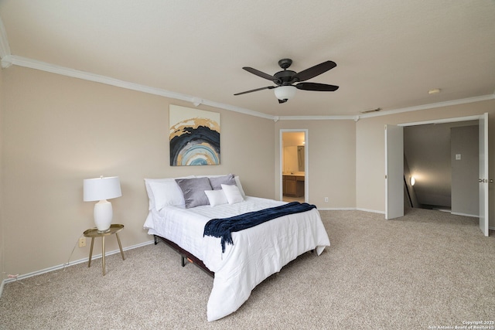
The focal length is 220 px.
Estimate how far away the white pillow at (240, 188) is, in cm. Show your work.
Edge pixels: (234, 175), (246, 197)
Real size ≈ 44.4 cm
Size in the image = √((246 − 234)² + (197 − 175)²) = 25 px
Distance = focal length × real size / size in the image = 220 × 44.4 / 25 = 390.7 cm
